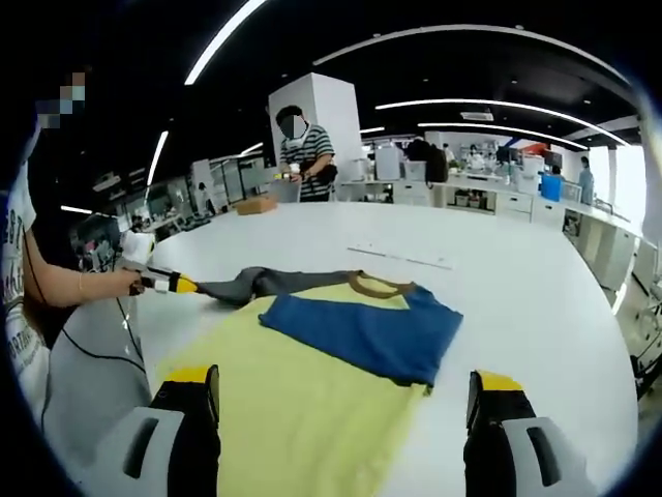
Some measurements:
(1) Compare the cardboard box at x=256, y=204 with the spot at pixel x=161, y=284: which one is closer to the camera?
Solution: The spot at pixel x=161, y=284
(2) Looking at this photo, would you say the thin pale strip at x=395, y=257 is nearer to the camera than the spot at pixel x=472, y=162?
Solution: Yes
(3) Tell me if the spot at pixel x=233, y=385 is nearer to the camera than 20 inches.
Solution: Yes
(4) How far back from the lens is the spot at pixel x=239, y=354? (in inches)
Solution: ~11.5 inches
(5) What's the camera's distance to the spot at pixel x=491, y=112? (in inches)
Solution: ~133.4 inches
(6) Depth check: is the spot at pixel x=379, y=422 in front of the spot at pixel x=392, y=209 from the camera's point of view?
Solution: Yes
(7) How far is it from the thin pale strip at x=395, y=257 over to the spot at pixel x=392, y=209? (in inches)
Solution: ~21.0 inches
